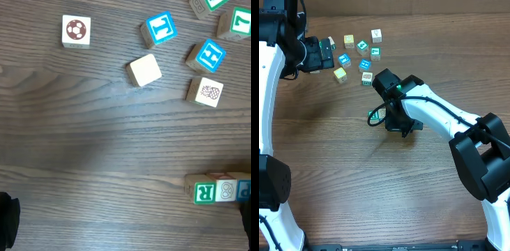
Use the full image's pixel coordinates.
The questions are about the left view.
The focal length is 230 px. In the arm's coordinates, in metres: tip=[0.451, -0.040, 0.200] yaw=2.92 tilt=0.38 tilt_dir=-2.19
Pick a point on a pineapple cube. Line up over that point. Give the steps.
Pineapple cube: at (205, 90)
Where the gripper would land: (98, 134)
Gap right in the picture ≈ 0.130 m
Gap up in the picture ≈ 0.058 m
Picture right, in the arm's axes = (cos(yaw), sin(yaw)) = (cos(2.92), sin(2.92)) = (-0.976, 0.220)
Picture up, in the arm's axes = (-sin(yaw), cos(yaw)) = (-0.220, -0.976)
Move = gap right * picture right + gap up * picture up = 0.130 * (-0.976, 0.220) + 0.058 * (-0.220, -0.976) = (-0.140, -0.028) m
New position = tip + move = (0.451, -0.040) + (-0.140, -0.028) = (0.311, -0.068) m
Length of the move = sqrt((-0.140)^2 + (-0.028)^2) = 0.143 m
Lined up already (within 0.02 m)? 0.143 >= 0.02, so no
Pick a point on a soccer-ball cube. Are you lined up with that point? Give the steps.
Soccer-ball cube: at (76, 30)
Where the gripper would land: (98, 134)
Gap right in the picture ≈ -0.025 m
Gap up in the picture ≈ 0.120 m
Picture right, in the arm's axes = (cos(yaw), sin(yaw)) = (cos(2.92), sin(2.92)) = (-0.976, 0.220)
Picture up, in the arm's axes = (-sin(yaw), cos(yaw)) = (-0.220, -0.976)
Move = gap right * picture right + gap up * picture up = -0.025 * (-0.976, 0.220) + 0.120 * (-0.220, -0.976) = (-0.002, -0.123) m
New position = tip + move = (0.451, -0.040) + (-0.002, -0.123) = (0.449, -0.163) m
Length of the move = sqrt((-0.002)^2 + (-0.123)^2) = 0.123 m
Lined up (within 0.02 m)? 0.123 >= 0.02, so no
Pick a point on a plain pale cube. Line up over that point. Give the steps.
Plain pale cube: at (143, 70)
Where the gripper would land: (98, 134)
Gap right in the picture ≈ 0.052 m
Gap up in the picture ≈ 0.080 m
Picture right, in the arm's axes = (cos(yaw), sin(yaw)) = (cos(2.92), sin(2.92)) = (-0.976, 0.220)
Picture up, in the arm's axes = (-sin(yaw), cos(yaw)) = (-0.220, -0.976)
Move = gap right * picture right + gap up * picture up = 0.052 * (-0.976, 0.220) + 0.080 * (-0.220, -0.976) = (-0.068, -0.067) m
New position = tip + move = (0.451, -0.040) + (-0.068, -0.067) = (0.383, -0.107) m
Length of the move = sqrt((-0.068)^2 + (-0.067)^2) = 0.095 m
Lined up already (within 0.02 m)? 0.095 >= 0.02, so no
